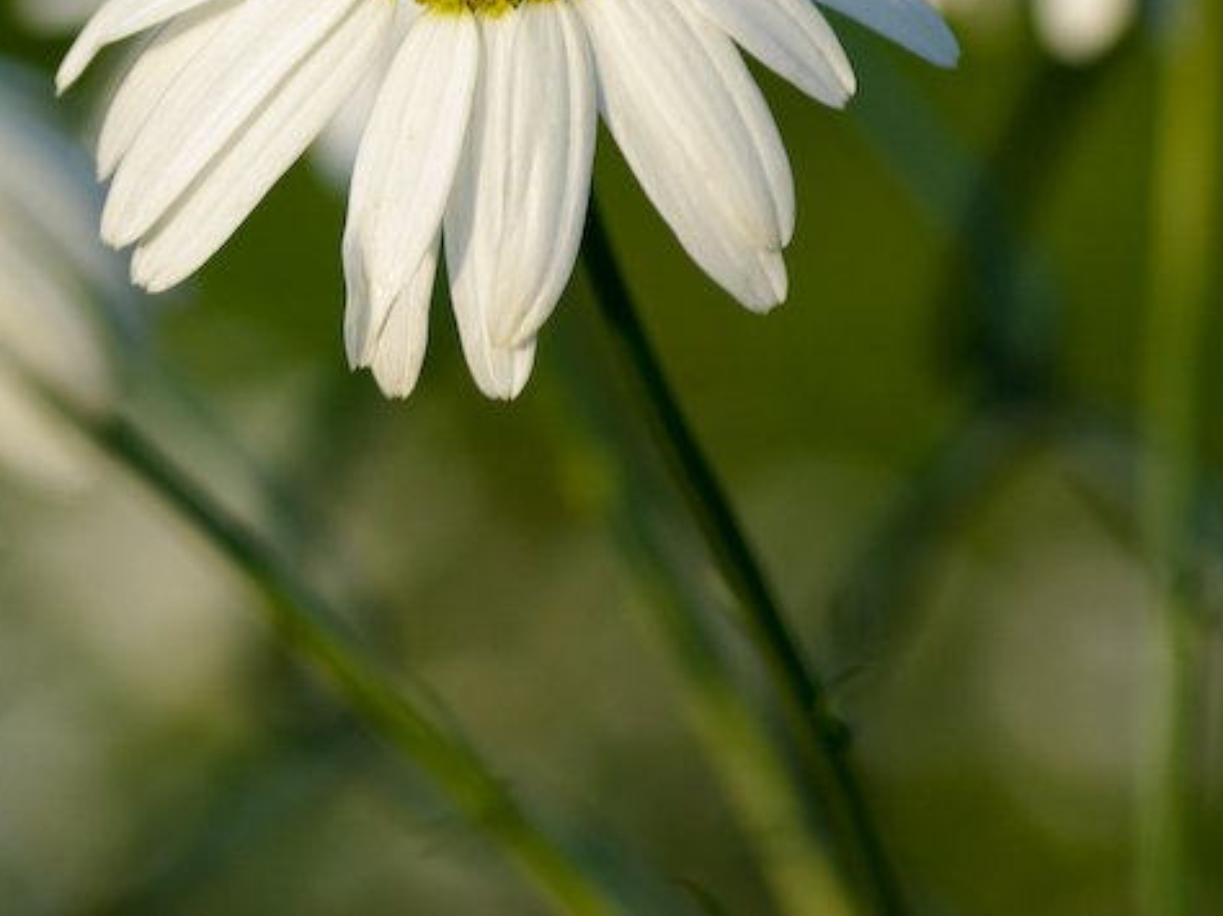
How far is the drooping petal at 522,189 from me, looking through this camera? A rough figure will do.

approx. 11 cm

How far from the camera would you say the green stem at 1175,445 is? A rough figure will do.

approx. 15 cm

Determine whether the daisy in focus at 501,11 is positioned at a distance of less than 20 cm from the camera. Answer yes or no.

yes

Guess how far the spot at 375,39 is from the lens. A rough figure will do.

approx. 12 cm

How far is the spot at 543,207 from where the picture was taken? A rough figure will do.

approx. 11 cm

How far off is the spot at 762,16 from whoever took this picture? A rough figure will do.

approx. 12 cm

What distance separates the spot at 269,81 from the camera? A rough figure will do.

approx. 12 cm

